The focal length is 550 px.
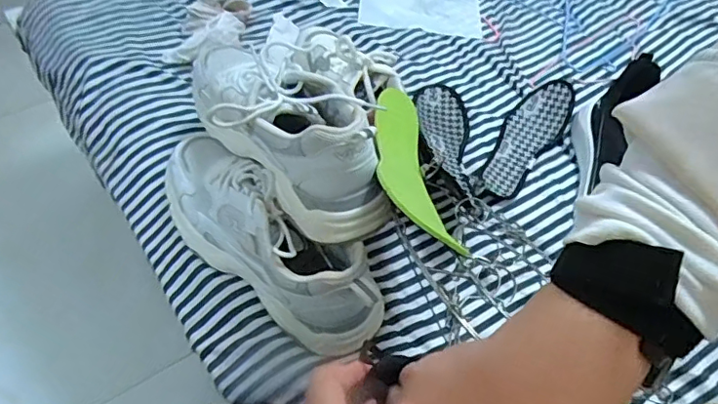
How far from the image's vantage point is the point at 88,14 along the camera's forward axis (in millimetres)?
772

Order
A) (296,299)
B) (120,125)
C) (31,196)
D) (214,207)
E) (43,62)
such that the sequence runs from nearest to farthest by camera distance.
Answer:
(296,299) → (214,207) → (120,125) → (43,62) → (31,196)

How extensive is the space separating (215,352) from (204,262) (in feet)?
0.30

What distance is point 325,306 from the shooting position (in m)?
0.49

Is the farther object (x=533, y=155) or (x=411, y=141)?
(x=533, y=155)

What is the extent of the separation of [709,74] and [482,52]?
24.85 inches

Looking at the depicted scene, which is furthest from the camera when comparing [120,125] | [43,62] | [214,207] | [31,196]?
[31,196]

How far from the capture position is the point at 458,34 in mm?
852

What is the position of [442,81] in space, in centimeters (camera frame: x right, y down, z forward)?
(12.0, -17.3, 79.1)

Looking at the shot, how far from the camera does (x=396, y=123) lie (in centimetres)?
58.9

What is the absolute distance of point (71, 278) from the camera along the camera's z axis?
3.246 ft

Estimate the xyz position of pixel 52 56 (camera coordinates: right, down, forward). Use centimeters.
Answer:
(-41.3, -19.7, 74.3)

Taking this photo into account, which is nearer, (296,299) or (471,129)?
(296,299)

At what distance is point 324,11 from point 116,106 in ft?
1.11

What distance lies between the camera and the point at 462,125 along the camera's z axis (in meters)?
0.73

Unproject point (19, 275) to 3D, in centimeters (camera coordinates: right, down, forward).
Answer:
(-63.1, 13.7, 102.6)

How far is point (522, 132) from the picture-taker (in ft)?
2.44

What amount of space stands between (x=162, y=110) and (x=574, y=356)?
0.58 metres

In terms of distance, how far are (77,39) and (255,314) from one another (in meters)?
0.47

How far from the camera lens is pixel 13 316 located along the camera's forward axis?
3.229ft

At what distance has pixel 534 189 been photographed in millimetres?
689

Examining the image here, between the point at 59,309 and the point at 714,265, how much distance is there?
1.03 m
